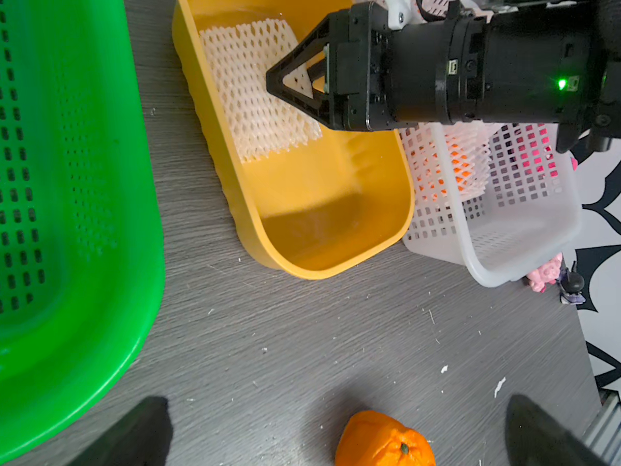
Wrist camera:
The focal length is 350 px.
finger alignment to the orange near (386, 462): Right by 4.4 centimetres, then down by 18.2 centimetres.
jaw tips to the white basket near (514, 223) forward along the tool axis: 34.6 centimetres.
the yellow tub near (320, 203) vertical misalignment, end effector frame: Down by 4.7 centimetres.
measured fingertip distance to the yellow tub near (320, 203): 24.4 centimetres.
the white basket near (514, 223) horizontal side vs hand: Right.
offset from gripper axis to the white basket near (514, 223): Right by 24.6 centimetres, then down by 12.1 centimetres.
